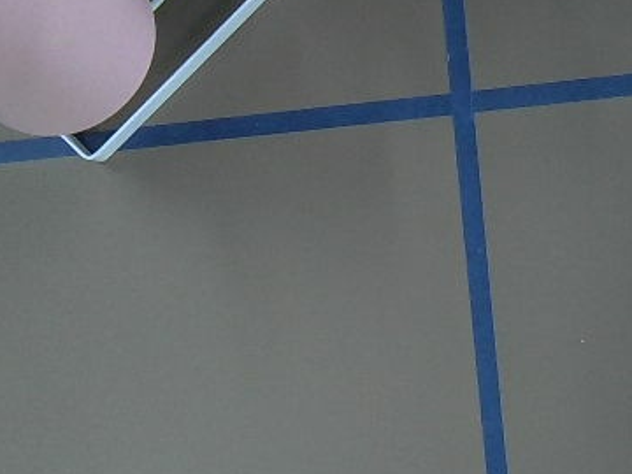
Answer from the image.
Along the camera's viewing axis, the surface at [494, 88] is 378 millimetres out.
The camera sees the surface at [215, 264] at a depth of 392 millimetres.
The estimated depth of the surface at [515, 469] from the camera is 378 millimetres.
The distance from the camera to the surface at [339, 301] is 386 millimetres.
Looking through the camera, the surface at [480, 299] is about 379 millimetres away.
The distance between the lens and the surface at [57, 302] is 401 millimetres.
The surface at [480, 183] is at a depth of 379 millimetres.
